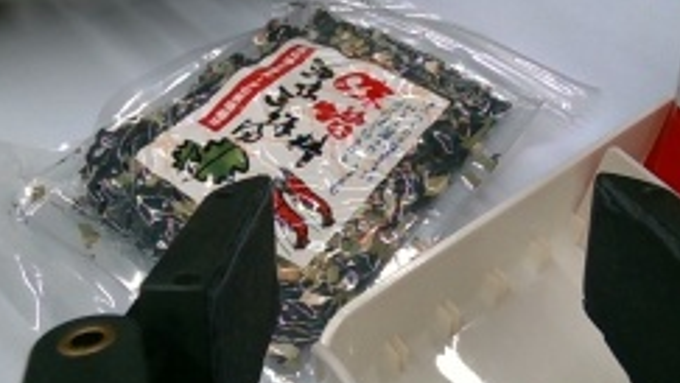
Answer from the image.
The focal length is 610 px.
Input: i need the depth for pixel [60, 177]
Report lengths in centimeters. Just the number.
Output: 28.6
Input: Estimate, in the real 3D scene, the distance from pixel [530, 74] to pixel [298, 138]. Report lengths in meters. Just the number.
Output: 0.137
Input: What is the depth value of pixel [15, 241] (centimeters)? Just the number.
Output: 27.5
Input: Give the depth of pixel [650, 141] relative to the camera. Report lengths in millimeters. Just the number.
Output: 255
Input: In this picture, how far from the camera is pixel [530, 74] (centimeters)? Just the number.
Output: 33.0
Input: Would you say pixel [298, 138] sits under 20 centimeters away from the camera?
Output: No
